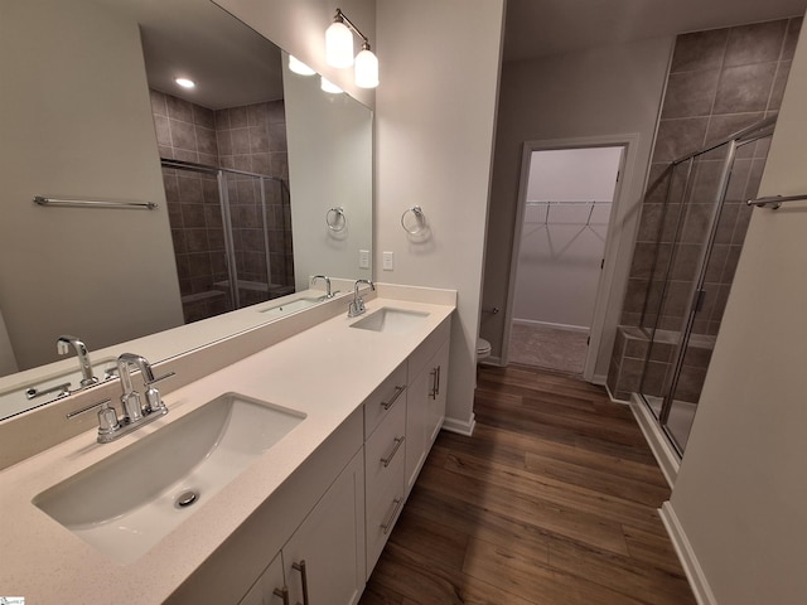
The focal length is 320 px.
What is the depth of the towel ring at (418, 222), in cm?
197.2
